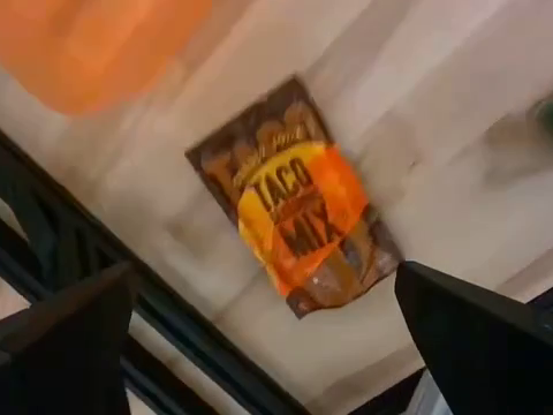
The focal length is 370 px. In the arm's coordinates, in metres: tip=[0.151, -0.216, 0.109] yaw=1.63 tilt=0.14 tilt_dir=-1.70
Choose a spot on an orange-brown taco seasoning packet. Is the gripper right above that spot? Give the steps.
Orange-brown taco seasoning packet: at (272, 167)
Going straight down, the gripper lands at: (278, 181)
Offset right in the image ≈ -0.004 m
Offset up in the image ≈ 0.008 m
Image right, in the arm's axes = (cos(yaw), sin(yaw)) = (cos(1.63), sin(1.63)) = (-0.059, 0.998)
Image up, in the arm's axes = (-sin(yaw), cos(yaw)) = (-0.998, -0.059)
Move = offset right × image right + offset up × image up = -0.004 × (-0.059, 0.998) + 0.008 × (-0.998, -0.059) = (-0.008, -0.004) m
New position = tip + move = (0.151, -0.216) + (-0.008, -0.004) = (0.143, -0.220) m
Length of the move = √((-0.008)² + (-0.004)²) = 0.009 m
Lined up (within 0.02 m)? 0.009 < 0.02, so yes
